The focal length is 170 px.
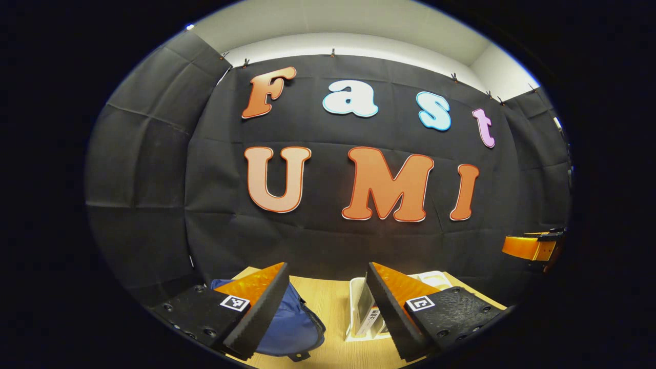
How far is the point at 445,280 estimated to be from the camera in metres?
0.39

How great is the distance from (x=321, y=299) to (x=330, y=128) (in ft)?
2.67

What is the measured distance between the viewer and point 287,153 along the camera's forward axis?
656 millimetres

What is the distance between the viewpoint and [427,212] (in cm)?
61.4

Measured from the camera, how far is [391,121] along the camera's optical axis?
1.971 ft

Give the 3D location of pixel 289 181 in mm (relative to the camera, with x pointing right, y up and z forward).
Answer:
(-153, 33, 668)

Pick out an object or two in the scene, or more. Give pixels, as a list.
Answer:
- blue schoolbag [292,323]
- bookshelf [361,312]

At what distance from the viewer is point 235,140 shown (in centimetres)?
67.7

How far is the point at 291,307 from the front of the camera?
39.2 centimetres

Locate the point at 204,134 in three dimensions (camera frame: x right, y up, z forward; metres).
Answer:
(-0.595, 0.296, 0.591)

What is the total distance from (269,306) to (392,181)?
25.00 inches

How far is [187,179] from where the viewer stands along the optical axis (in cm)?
56.7

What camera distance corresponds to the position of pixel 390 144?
614 millimetres

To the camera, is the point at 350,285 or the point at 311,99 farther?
the point at 311,99

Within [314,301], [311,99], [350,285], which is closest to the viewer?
[350,285]

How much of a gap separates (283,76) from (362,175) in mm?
688

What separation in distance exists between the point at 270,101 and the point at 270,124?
0.14 meters

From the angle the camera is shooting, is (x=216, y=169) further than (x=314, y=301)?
Yes
